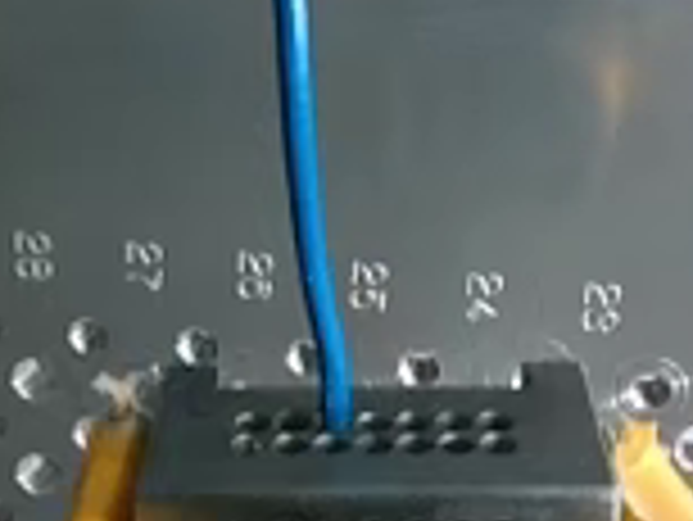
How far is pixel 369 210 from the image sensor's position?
23.1cm

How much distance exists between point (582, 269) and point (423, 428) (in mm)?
110

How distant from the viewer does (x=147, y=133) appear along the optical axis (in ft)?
0.76

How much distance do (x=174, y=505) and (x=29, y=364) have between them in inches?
5.51

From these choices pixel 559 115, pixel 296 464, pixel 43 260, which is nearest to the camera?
pixel 296 464

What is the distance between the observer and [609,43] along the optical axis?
21.5 centimetres

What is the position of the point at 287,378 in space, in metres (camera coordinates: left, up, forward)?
(0.011, -0.021, 0.245)

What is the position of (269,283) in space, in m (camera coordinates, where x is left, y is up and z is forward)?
(0.013, -0.004, 0.238)

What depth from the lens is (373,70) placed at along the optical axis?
22.2cm

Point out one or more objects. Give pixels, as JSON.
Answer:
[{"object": "blue cable", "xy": [292, 56]}]

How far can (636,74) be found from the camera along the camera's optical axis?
0.710ft

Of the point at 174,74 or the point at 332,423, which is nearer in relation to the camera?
the point at 332,423

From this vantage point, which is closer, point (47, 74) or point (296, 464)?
point (296, 464)

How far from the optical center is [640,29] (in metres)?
0.21

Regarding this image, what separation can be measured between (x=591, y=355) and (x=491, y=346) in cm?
1.7

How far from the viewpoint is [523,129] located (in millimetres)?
222

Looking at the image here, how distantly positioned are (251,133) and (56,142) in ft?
0.11

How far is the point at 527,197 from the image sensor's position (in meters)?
0.23
